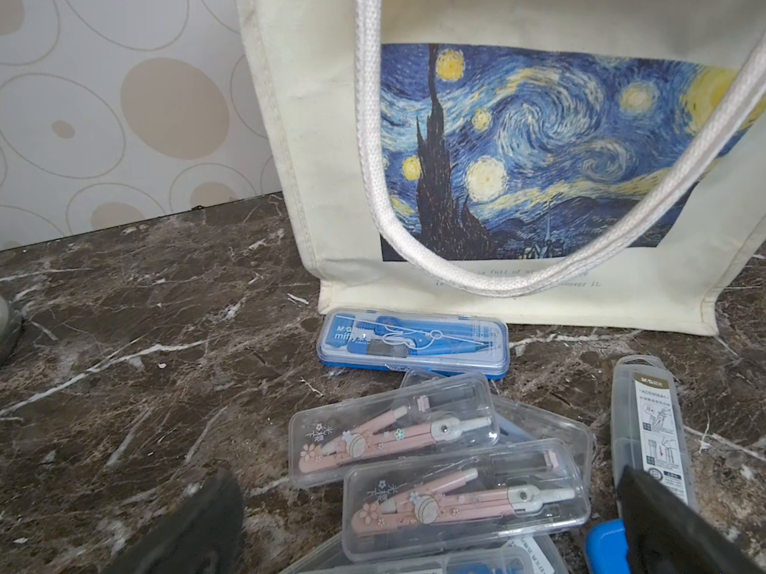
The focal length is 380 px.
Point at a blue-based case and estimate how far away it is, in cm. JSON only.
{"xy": [368, 339], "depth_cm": 31.0}
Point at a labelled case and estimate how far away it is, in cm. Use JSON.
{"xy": [435, 416], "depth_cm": 24.8}
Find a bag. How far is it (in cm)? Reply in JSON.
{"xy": [588, 103], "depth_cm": 22.9}
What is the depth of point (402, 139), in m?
0.241
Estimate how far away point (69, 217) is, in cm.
45.1
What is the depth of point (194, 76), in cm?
42.0
